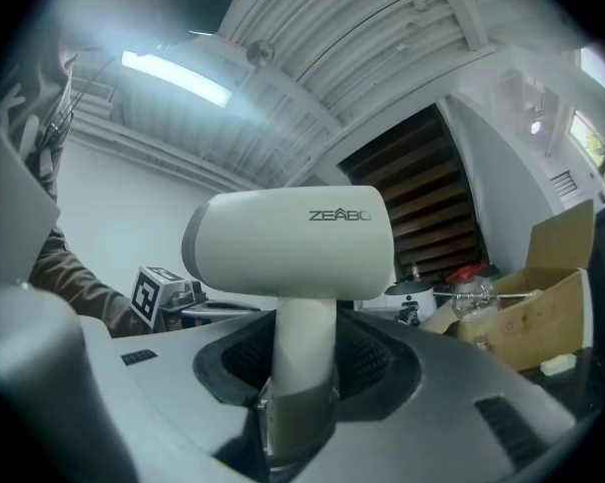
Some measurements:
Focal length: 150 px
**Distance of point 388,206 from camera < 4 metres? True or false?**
true

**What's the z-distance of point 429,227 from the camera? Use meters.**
approximately 1.68 metres

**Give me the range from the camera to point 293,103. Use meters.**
approximately 1.15 metres

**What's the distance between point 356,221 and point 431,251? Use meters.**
approximately 2.55 metres

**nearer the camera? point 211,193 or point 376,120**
point 376,120

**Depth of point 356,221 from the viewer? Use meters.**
approximately 0.08 metres

